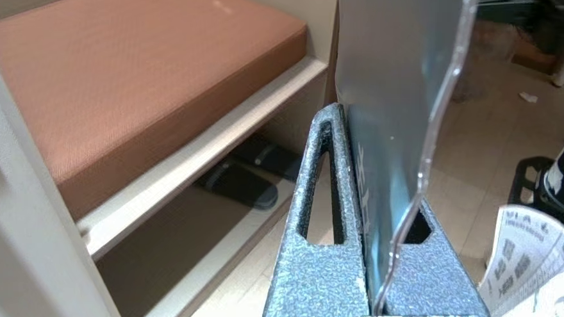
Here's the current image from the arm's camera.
> How far does the camera sit from pixel <517, 301> in centimeters? Digits only.
32.3
> distance from camera to pixel <225, 75> in centimeters? Digits only.
76.5
> Need depth of pixel <79, 6> from the camera. Answer in centimeters. Digits only.
88.7
> Guess how far pixel <479, 89> is from the lens. Answer in centimeters. Digits only.
167.0
> What's the distance to pixel <2, 250> from the camera position in centimeters? Digits only.
34.9
